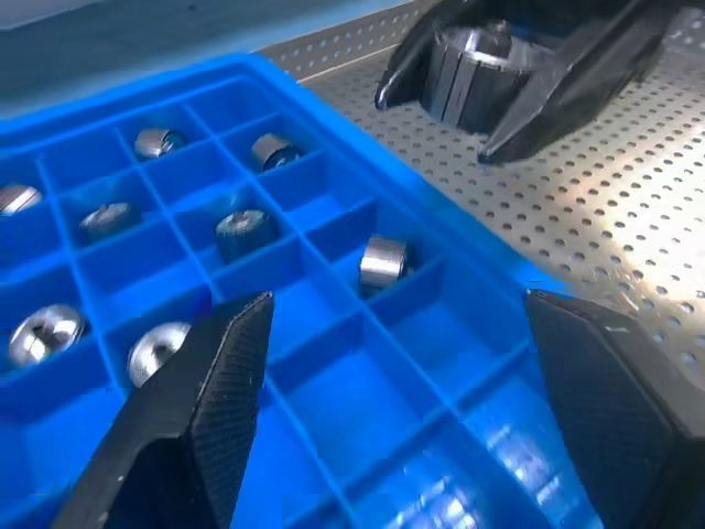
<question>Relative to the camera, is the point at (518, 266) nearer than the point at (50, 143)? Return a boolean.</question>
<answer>True</answer>
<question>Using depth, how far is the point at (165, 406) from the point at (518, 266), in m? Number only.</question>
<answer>0.160</answer>
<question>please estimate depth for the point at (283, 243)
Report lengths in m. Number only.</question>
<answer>0.223</answer>
